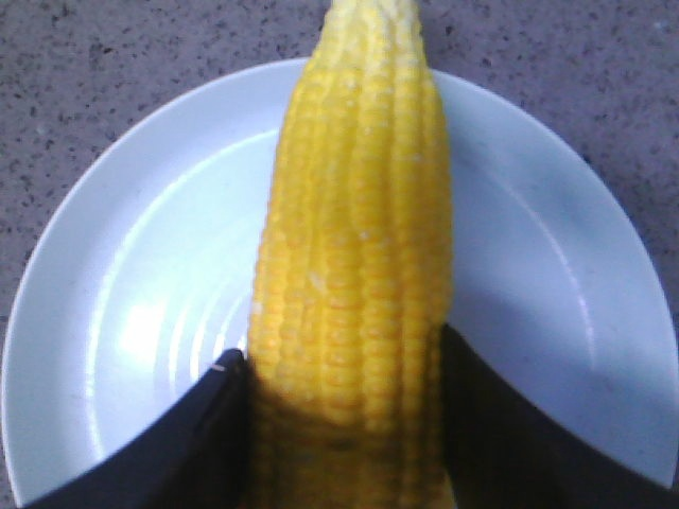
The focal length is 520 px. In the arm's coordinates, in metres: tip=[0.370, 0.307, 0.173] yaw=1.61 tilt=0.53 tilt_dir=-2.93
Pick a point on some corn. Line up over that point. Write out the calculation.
Corn: pixel (357, 287)
Where the gripper would land: (349, 385)
Error right in the image ≈ 0.003 m
Error up in the image ≈ 0.021 m
Image right, in the arm's axes = (cos(yaw), sin(yaw)) = (cos(1.61), sin(1.61)) = (-0.039, 0.999)
Image up, in the arm's axes = (-sin(yaw), cos(yaw)) = (-0.999, -0.039)
Move = error right * image right + error up * image up = 0.003 * (-0.039, 0.999) + 0.021 * (-0.999, -0.039) = (-0.021, 0.002) m
New position = tip + move = (0.370, 0.307) + (-0.021, 0.002) = (0.349, 0.309) m
Length of the move = sqrt((-0.021)^2 + 0.002^2) = 0.021 m
Already lined up (within 0.02 m)? 0.021 >= 0.02, so no
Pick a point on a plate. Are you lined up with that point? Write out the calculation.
Plate: pixel (127, 317)
Where the gripper would land: (349, 385)
Error right in the image ≈ -0.073 m
Error up in the image ≈ 0.018 m
Image right, in the arm's axes = (cos(yaw), sin(yaw)) = (cos(1.61), sin(1.61)) = (-0.039, 0.999)
Image up, in the arm's axes = (-sin(yaw), cos(yaw)) = (-0.999, -0.039)
Move = error right * image right + error up * image up = -0.073 * (-0.039, 0.999) + 0.018 * (-0.999, -0.039) = (-0.015, -0.074) m
New position = tip + move = (0.370, 0.307) + (-0.015, -0.074) = (0.355, 0.233) m
Length of the move = sqrt((-0.015)^2 + (-0.074)^2) = 0.076 m
Lined up (within 0.02 m)? 0.076 >= 0.02, so no
